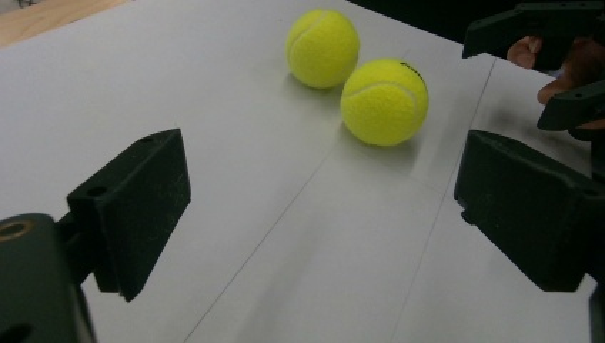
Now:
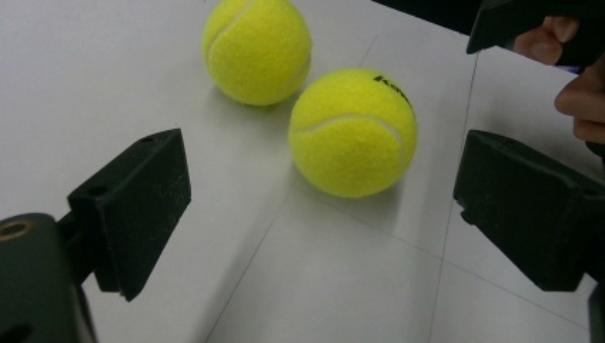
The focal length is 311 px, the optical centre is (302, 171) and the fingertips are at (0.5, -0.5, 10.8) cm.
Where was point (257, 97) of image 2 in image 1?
[320, 80]
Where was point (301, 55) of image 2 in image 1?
[352, 51]
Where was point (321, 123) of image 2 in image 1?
[364, 88]
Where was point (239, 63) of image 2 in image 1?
[311, 54]
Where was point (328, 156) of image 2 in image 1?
[367, 108]
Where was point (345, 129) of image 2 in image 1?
[379, 91]
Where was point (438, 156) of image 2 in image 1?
[450, 132]
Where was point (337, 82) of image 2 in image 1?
[376, 64]
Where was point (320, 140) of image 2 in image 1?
[362, 98]
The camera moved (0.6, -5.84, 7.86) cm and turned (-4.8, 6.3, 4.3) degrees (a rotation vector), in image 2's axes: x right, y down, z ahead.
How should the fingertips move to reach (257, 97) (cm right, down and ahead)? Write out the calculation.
In image 1: (320, 80)
Lens distortion: small
Without the rotation = (320, 80) rotated by (4.8, -6.3, -4.3) degrees = (278, 51)
Shift in y = 51 - 97 = -46 px
Pixels from centre = 51 - 171 = -120 px
Depth = (focal length * move down - pixels from centre * move ahead) / shift = (311 * (-5.84) - (-120) * 7.86) / (-46) = (-1816.24 - (-943.2)) / (-46) = -873.04 / (-46) = 19.0 cm
Right of the camera = (x - centre x) * depth / focal length = (257 - 302) * 19.0 / 311 = -2.7 cm
Down from the camera = (y - centre y) * depth / focal length = (97 - 171) * 19.0 / 311 = -4.5 cm
From the fingertips = (right, down, depth) - fingertips = (-2.7, -4.5, 19.0) - (0.5, -0.5, 10.8) = (-3.2, -4.0, 8.2) cm
If I closed now, would that point be between the fingertips? no
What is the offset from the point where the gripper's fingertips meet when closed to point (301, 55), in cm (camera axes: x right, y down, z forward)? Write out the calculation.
In image 1: (352, 51)
Lens distortion: small
Without the rotation = (352, 51) rotated by (4.8, -6.3, -4.3) degrees = (308, 19)
Shift in y = 19 - 55 = -36 px
Pixels from centre = 19 - 171 = -152 px
Depth = (focal length * move down - pixels from centre * move ahead) / shift = (311 * (-5.84) - (-152) * 7.86) / (-36) = (-1816.24 - (-1194.72)) / (-36) = -621.52 / (-36) = 17.3 cm
Right of the camera = (x - centre x) * depth / focal length = (301 - 302) * 17.3 / 311 = -0.1 cm
Down from the camera = (y - centre y) * depth / focal length = (55 - 171) * 17.3 / 311 = -6.5 cm
From the fingertips = (right, down, depth) - fingertips = (-0.1, -6.5, 17.3) - (0.5, -0.5, 10.8) = (-0.6, -6.0, 6.5) cm
If I closed now, would that point be between the fingertips? no
